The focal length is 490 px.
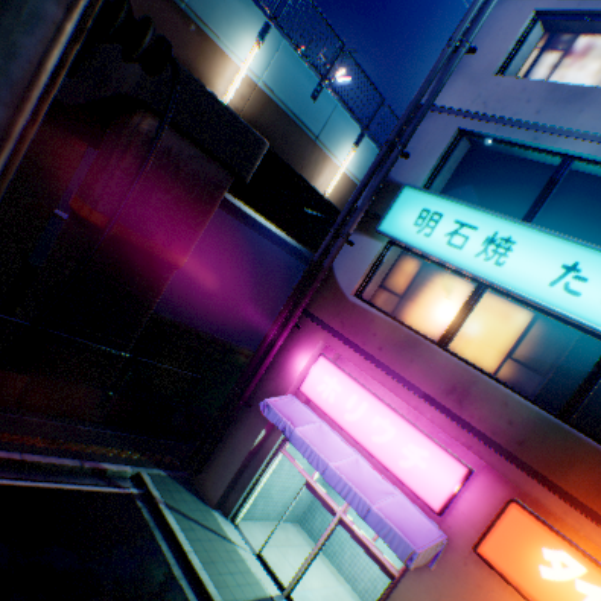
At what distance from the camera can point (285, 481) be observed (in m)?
13.3

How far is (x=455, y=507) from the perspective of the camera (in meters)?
9.15

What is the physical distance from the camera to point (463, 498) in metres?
9.13

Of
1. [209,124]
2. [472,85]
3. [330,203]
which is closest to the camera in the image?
[472,85]

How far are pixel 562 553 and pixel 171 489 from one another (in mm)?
8948

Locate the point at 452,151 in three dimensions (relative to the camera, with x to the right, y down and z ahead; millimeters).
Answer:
(3680, -3555, 12339)

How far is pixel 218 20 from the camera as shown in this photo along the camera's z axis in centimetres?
1330

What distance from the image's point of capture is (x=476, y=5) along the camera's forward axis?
12.6 m

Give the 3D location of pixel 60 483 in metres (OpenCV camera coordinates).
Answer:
(-5.34, 4.07, 10.33)

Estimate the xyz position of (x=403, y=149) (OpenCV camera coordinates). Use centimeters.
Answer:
(254, -366, 1255)

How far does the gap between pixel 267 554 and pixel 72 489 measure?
509 cm

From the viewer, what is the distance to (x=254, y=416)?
12.7 metres

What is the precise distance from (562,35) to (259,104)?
25.7 ft

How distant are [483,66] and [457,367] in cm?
738

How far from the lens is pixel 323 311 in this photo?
1259 centimetres

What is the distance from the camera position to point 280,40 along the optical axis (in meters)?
14.6

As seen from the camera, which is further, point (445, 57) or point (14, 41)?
point (445, 57)

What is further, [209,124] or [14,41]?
[209,124]

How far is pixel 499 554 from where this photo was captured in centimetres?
825

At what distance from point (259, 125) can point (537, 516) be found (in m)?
12.6

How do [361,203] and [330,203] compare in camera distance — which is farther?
[330,203]

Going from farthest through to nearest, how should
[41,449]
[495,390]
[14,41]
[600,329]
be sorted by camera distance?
[41,449], [495,390], [600,329], [14,41]

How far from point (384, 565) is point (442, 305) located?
5810 millimetres
